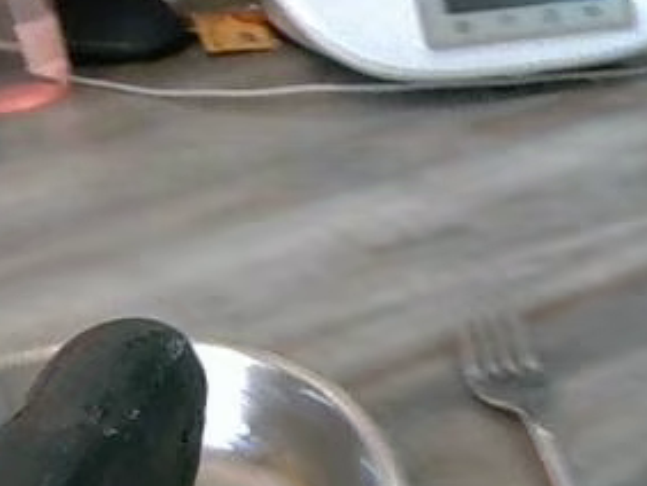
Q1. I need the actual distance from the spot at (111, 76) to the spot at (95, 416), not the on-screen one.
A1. distance from the spot at (111, 76) to the spot at (95, 416) is roughly 55.8 centimeters

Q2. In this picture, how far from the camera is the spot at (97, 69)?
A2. From where the picture was taken, the spot at (97, 69) is about 62.9 centimeters away.

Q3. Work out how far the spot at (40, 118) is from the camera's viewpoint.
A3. The distance between the camera and the spot at (40, 118) comes out to 56.1 centimeters.

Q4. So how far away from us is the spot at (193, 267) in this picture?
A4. The distance from the camera to the spot at (193, 267) is 38.0 centimeters.

